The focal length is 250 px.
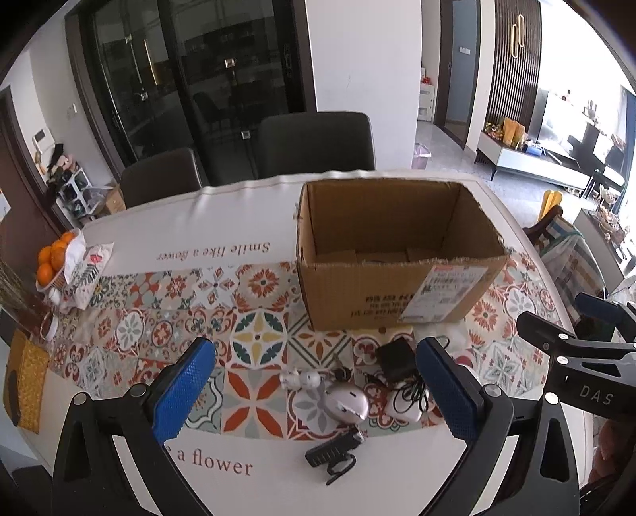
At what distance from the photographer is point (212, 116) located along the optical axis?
121.2 cm

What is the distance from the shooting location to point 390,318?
0.996 feet

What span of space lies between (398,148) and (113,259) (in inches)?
61.24

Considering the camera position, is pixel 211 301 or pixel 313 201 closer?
pixel 313 201

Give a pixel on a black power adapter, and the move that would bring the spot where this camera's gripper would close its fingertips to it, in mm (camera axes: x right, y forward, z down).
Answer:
[394,359], offset (97, 147, 76)

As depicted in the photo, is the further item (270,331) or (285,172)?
(285,172)

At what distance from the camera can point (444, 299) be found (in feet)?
0.869

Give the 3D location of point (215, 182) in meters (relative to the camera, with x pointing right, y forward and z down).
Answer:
(-0.739, 1.616, -0.643)

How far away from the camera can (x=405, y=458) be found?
0.723 ft

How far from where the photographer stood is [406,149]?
1.345m

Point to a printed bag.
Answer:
[86, 274]

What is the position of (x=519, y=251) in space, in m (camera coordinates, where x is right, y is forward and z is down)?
(0.445, 0.395, -0.040)

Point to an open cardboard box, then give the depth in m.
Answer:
(390, 286), 0.242 m

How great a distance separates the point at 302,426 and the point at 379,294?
0.625 feet

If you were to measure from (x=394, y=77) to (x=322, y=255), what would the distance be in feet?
4.088

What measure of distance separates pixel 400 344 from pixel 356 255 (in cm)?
17.7

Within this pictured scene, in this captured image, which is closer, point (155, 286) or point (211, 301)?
point (211, 301)

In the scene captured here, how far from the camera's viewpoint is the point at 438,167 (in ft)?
6.507

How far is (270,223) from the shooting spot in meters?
0.500

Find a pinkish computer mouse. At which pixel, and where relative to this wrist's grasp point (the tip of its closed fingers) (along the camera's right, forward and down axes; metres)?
(348, 403), offset (0.038, 0.121, 0.120)

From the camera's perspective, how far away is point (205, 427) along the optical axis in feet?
0.856
